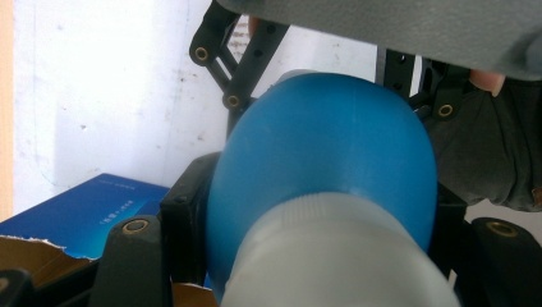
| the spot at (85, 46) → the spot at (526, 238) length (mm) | 424 |
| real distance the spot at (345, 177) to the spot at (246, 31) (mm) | 306 |
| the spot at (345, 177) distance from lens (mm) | 65 |
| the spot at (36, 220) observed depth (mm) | 254 |
